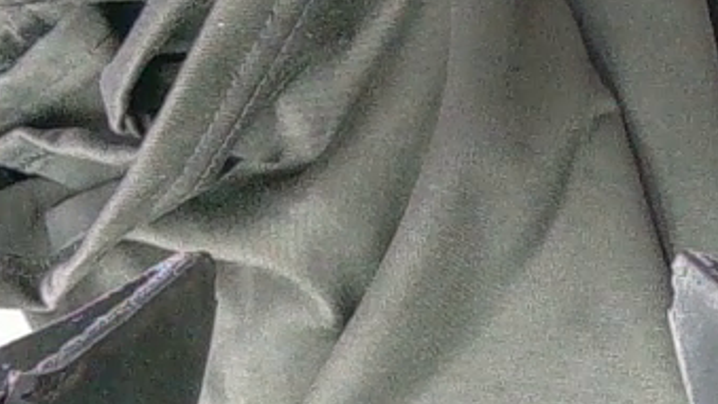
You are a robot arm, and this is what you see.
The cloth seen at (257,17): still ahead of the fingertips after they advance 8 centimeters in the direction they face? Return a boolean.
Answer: False
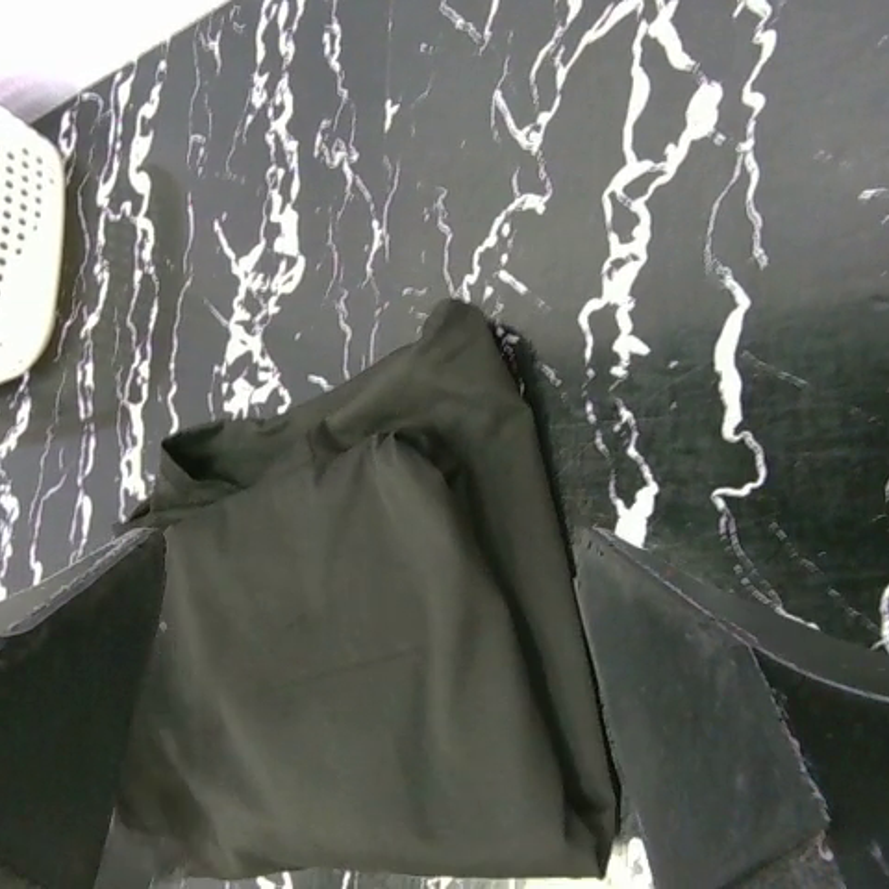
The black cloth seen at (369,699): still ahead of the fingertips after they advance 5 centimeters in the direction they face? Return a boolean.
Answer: False
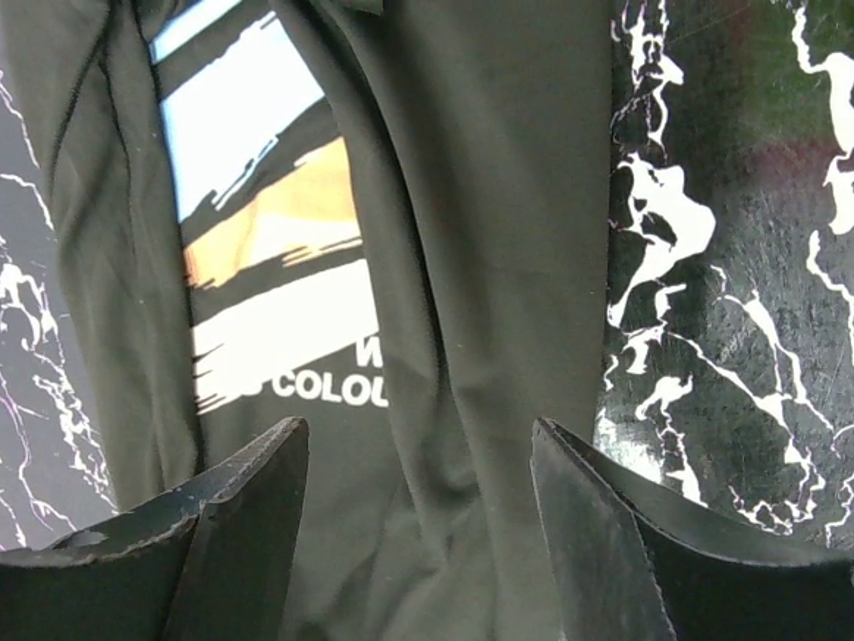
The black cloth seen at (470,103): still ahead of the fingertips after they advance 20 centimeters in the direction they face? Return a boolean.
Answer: False
